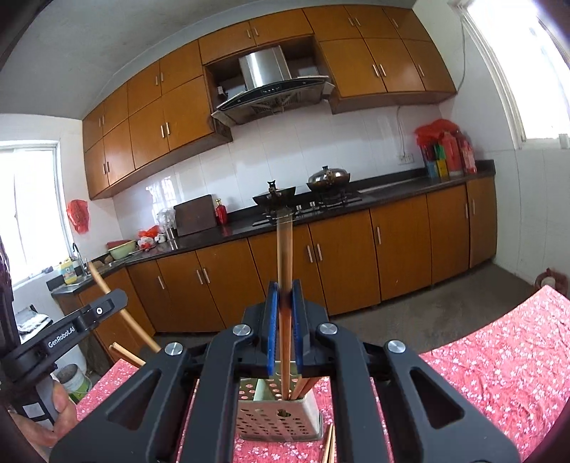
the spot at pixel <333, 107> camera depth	1.6 metres.
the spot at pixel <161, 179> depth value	1.9 metres.
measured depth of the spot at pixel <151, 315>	1.6 metres.
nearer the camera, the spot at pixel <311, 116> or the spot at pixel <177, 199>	The spot at pixel <311, 116>.
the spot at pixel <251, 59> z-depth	1.3 metres.
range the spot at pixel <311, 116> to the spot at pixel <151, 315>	2.2 metres.
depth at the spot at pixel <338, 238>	1.3 metres.
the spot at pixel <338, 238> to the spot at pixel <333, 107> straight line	1.1 metres.
